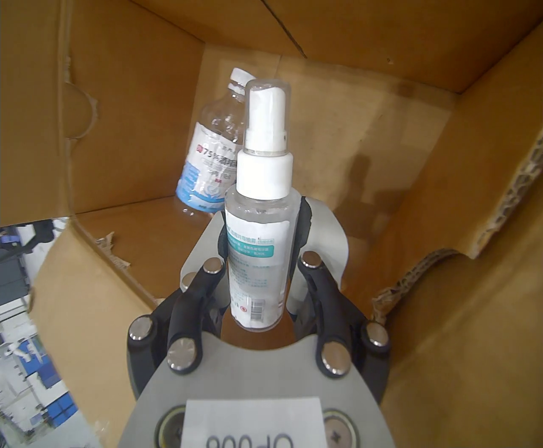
depth of the spot at pixel [423, 148]
(Unit: mm)
169
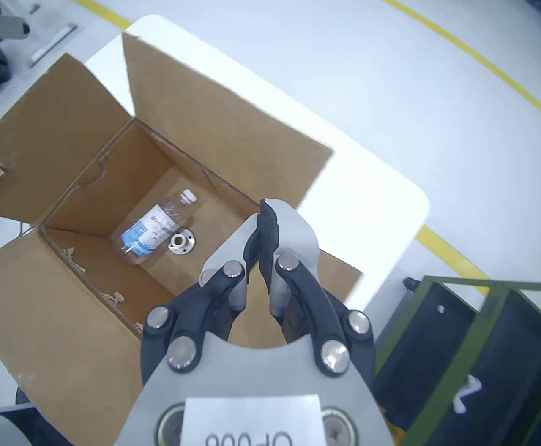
depth of the spot at pixel [464, 168]
(Unit: mm)
1069
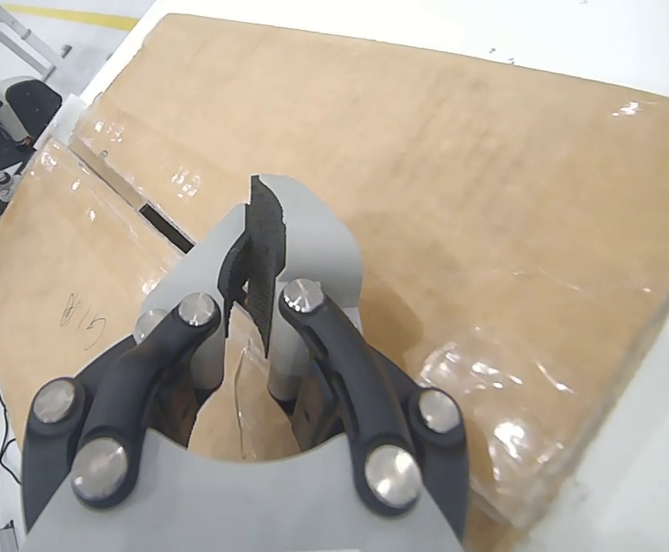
depth of the spot at pixel [187, 189]
(Unit: mm)
173
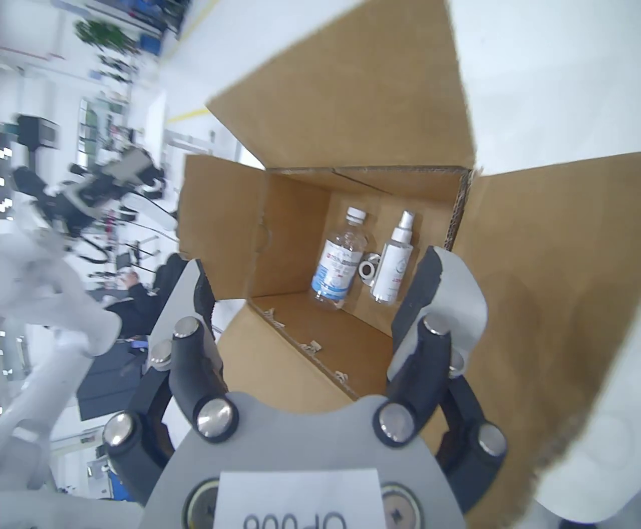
depth of the spot at pixel [93, 442]
(Unit: mm)
4553
